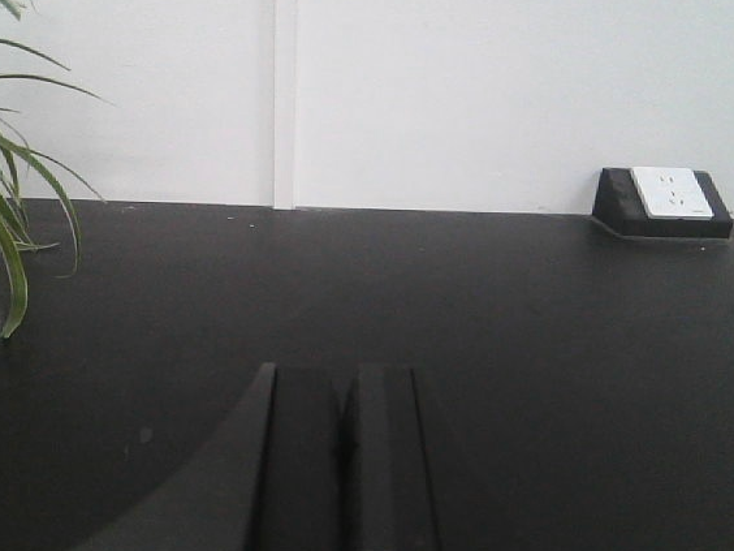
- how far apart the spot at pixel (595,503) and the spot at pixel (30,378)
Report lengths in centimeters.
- They're about 36.8 centimeters apart.
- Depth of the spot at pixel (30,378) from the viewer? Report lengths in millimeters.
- Maybe 443 millimeters.
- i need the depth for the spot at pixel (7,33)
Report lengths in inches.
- That's 29.1 inches.
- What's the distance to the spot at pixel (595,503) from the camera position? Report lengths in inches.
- Depth: 14.5 inches.
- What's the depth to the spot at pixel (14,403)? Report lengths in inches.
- Depth: 16.4 inches.
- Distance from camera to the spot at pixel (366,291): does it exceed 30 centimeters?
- Yes.
